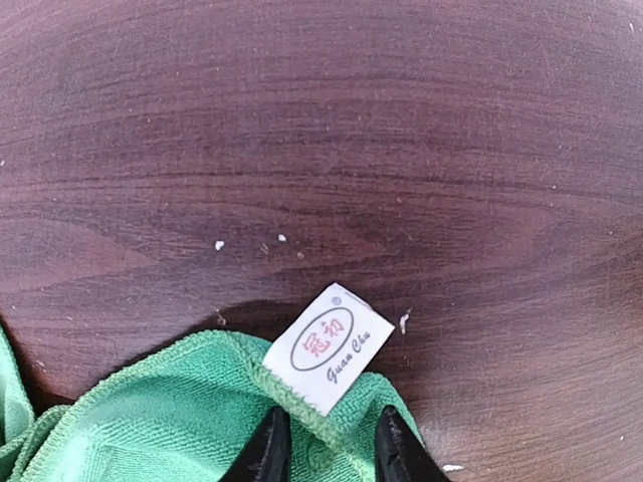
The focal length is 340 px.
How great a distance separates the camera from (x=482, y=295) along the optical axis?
10.8 centimetres

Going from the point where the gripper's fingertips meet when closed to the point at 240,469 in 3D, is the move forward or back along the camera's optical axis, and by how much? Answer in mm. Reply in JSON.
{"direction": "back", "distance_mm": 32}

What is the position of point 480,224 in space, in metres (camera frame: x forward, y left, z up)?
(0.108, -0.053, 0.005)

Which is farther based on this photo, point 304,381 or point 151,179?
point 151,179

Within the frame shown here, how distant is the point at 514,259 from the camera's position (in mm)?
108

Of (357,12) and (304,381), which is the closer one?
(304,381)

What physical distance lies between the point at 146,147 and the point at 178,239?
0.122 feet

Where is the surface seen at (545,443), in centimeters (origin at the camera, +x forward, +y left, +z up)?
(10.8, -9.5, -8.9)

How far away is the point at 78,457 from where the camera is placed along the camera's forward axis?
0.290 feet

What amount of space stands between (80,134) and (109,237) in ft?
0.15

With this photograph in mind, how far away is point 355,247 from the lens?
109 mm

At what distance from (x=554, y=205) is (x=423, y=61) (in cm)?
7.2

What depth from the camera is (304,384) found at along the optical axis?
0.09m

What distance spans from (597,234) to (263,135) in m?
0.13

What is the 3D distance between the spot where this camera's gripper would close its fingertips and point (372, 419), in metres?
0.01

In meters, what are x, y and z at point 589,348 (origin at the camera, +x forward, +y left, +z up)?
(0.108, -0.109, -0.046)

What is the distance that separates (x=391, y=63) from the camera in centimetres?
10.8

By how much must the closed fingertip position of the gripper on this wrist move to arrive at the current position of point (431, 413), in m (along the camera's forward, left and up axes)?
(0.017, -0.037, -0.009)

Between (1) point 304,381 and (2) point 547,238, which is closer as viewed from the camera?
(1) point 304,381

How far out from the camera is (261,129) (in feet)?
0.36

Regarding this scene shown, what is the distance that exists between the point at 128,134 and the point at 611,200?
19.5 centimetres

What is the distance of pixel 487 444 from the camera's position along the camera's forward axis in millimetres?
109

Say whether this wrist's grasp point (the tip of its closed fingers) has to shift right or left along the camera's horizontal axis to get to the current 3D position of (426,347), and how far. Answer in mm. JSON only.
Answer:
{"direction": "right", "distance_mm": 32}

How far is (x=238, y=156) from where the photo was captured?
110mm

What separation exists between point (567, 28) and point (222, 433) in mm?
214
